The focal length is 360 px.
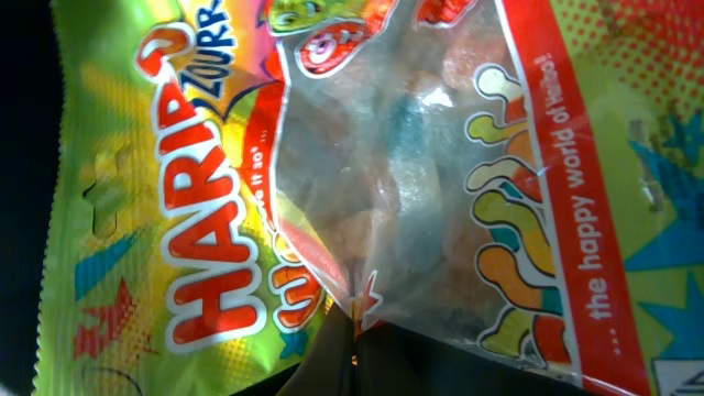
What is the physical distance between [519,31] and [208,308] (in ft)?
0.391

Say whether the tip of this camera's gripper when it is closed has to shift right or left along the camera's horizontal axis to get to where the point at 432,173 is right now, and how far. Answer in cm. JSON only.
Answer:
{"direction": "right", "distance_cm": 2.5}

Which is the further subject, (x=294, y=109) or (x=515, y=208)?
(x=294, y=109)

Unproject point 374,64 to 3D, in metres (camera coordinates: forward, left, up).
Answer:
(0.115, -0.008, 0.043)

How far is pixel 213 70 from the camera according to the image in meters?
0.120

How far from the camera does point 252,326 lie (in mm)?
100

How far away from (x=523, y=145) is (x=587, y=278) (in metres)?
0.037

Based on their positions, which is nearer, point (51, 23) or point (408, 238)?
point (408, 238)

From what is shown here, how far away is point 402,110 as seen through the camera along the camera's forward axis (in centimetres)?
11.2

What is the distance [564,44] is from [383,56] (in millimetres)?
51

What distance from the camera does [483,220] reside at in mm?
96

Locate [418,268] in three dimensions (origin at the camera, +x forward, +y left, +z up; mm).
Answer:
(98, -19, -20)

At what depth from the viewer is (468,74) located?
10.7cm

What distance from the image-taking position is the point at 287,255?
4.09 inches

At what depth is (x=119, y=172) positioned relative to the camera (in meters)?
0.115

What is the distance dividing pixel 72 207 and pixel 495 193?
0.127 m

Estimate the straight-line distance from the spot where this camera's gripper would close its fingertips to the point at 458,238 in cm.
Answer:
3.8

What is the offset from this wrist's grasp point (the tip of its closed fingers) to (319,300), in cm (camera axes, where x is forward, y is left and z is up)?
(0.5, 0.8, 0.6)

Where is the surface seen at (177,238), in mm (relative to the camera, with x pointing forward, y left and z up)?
(107, 52, -13)

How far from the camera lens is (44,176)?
11.5cm

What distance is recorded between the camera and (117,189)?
11.3 centimetres

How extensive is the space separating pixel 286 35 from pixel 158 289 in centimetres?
8.9

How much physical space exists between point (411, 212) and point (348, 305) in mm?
32

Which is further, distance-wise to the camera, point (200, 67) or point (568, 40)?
point (200, 67)
